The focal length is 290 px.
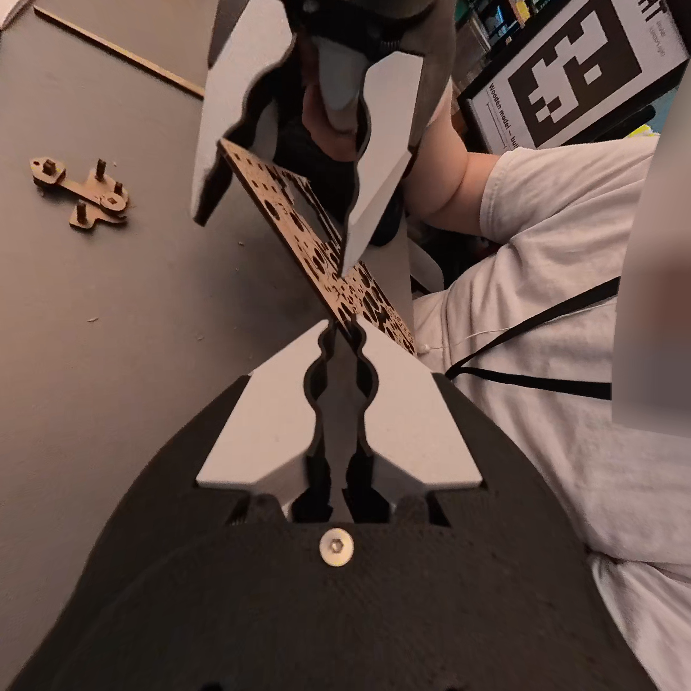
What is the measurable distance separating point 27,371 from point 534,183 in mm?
446

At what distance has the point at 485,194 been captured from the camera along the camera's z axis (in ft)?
1.122

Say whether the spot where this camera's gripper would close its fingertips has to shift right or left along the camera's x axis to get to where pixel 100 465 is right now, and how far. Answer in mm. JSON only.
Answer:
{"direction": "left", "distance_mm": 110}

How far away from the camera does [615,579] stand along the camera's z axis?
225mm

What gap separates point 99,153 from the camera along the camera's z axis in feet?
0.537

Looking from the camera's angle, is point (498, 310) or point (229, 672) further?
point (498, 310)

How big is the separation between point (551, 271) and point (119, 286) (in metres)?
0.378

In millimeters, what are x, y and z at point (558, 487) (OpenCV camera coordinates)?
(190, 127, 259)

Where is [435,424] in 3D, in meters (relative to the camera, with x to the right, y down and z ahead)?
(0.024, 0.021, 0.078)

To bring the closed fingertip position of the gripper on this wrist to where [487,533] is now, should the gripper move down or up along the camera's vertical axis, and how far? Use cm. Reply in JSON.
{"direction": "down", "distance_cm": 5.0}

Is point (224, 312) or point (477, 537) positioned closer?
point (477, 537)

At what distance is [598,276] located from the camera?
0.925 feet

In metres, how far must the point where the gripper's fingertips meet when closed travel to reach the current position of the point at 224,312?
0.085

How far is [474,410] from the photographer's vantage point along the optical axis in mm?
82

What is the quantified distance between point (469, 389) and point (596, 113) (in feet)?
1.817

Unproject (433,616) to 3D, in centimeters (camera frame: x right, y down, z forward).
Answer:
(1.3, 4.0, 4.3)

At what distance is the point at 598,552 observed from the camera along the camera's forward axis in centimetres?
24.6

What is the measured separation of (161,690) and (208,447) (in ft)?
0.135

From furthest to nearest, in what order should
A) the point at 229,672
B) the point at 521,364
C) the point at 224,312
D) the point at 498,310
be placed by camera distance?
the point at 498,310
the point at 521,364
the point at 224,312
the point at 229,672

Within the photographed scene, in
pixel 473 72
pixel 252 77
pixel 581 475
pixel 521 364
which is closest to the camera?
pixel 252 77

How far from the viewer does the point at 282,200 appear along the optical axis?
147 millimetres

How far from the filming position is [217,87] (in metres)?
0.130

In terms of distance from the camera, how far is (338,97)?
0.162 m

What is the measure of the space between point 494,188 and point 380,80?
27.0 cm

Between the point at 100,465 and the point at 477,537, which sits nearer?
the point at 477,537

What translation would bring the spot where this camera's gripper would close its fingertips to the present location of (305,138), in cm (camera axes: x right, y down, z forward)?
(-3.5, -16.7, 10.1)

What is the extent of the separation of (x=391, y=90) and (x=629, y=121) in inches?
55.61
